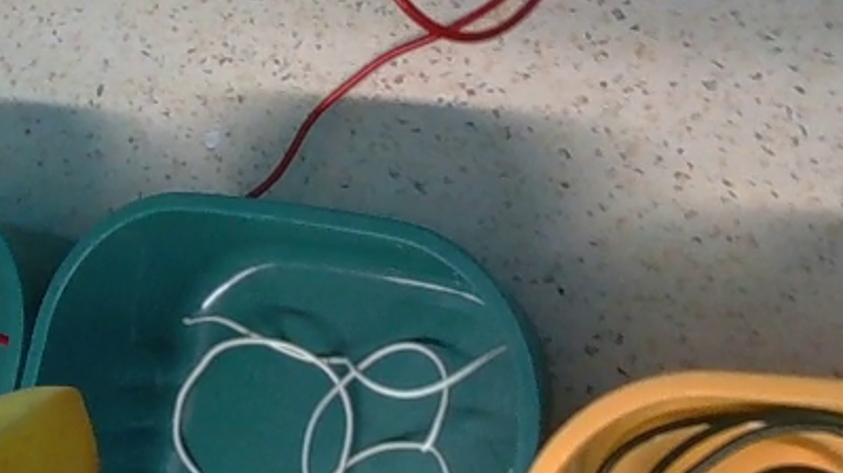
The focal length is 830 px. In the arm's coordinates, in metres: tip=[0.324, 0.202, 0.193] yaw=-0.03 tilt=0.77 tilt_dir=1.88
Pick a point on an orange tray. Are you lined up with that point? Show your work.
Orange tray: pixel (719, 393)
Spot straight below the gripper: (627, 382)
Gap right in the image ≈ 0.021 m
Gap up in the image ≈ -0.002 m
Image right, in the arm's axes = (cos(yaw), sin(yaw)) = (cos(-0.03), sin(-0.03)) = (1.000, -0.030)
Image up, in the arm's axes = (-sin(yaw), cos(yaw)) = (0.030, 1.000)
Move = gap right × image right + gap up × image up = 0.021 × (1.000, -0.030) + (-0.002) × (0.030, 1.000) = (0.021, -0.003) m
Target = tip + move = (0.324, 0.202) + (0.021, -0.003) = (0.345, 0.199) m
Length of the move = √(0.021² + (-0.003)²) = 0.021 m
Lined up (within 0.02 m)? 0.021 ≥ 0.02, so no
